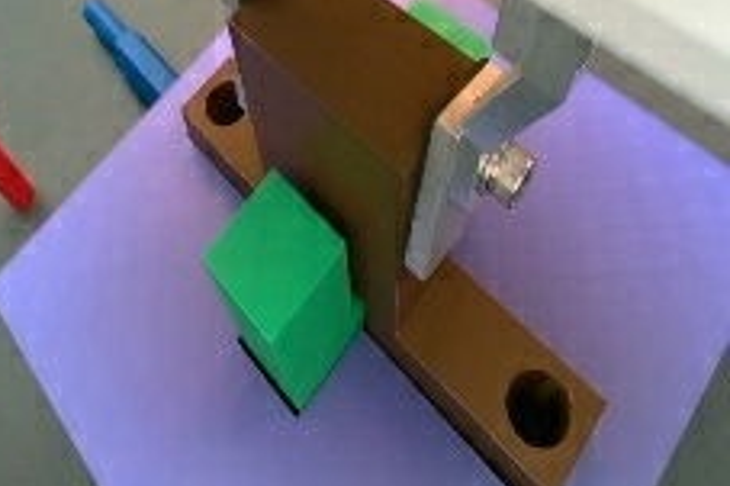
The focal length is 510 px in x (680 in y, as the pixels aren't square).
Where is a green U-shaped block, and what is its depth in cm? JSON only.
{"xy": [281, 268], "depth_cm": 14.3}
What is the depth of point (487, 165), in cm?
11.9
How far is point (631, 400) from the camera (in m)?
0.171
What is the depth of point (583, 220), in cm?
19.5
